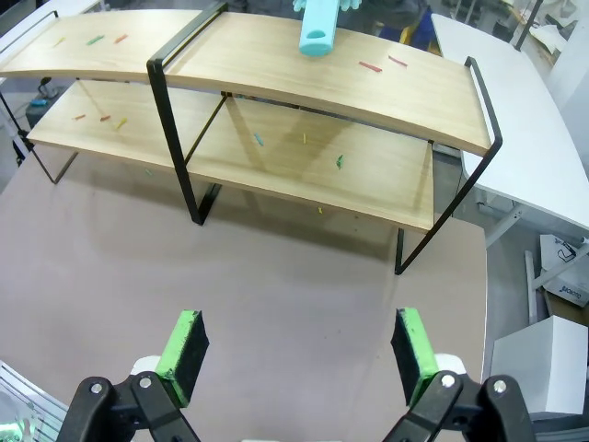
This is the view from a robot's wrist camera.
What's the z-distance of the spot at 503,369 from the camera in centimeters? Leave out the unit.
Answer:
115.9
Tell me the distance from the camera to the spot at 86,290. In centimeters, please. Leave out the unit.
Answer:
54.8
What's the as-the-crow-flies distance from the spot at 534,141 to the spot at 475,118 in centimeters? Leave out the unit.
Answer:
76.7
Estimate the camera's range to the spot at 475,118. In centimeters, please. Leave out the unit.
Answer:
35.0
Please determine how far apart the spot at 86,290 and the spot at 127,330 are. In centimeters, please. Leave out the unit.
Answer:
12.2
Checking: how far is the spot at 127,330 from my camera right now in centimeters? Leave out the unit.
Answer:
52.1
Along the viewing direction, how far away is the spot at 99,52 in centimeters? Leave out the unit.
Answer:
38.1
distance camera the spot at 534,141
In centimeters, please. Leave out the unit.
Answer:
85.8
